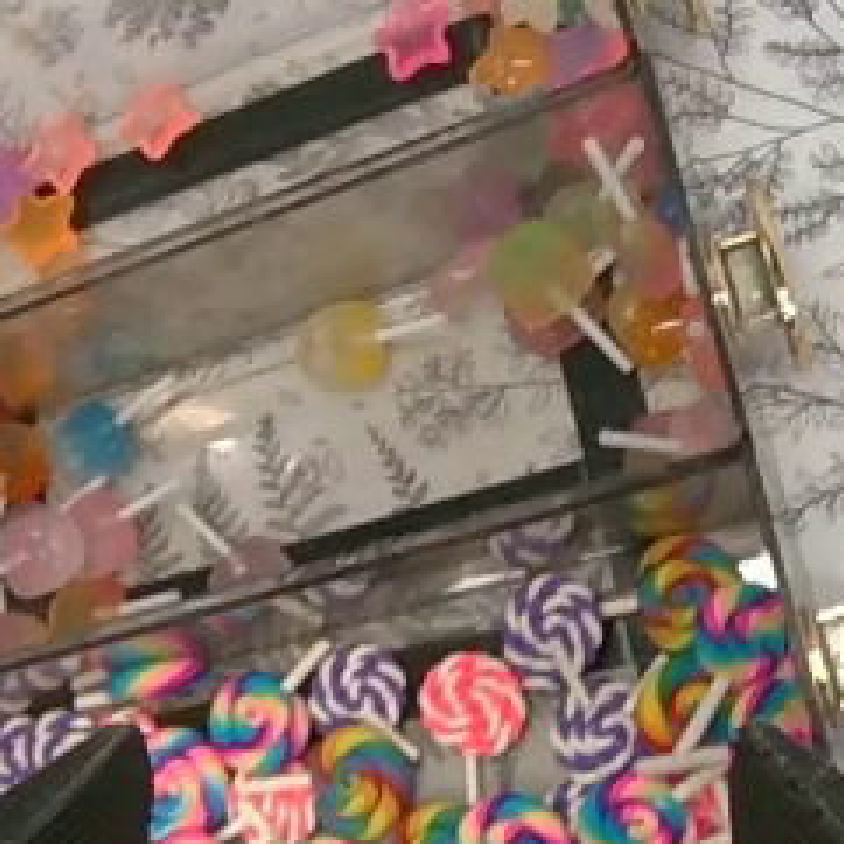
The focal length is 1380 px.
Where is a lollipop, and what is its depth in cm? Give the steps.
Location: (467, 702)
Edge pixels: (439, 741), (524, 692)
Size in the image = √((524 - 439)² + (741 - 692)²) = 98 px
Real size ≈ 2.3 cm
Distance = focal length · real size / size in the image = 1380 · 2.3 / 98 = 32.4 cm
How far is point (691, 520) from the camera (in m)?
0.29
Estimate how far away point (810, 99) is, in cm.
31.6
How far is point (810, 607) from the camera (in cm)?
30.1
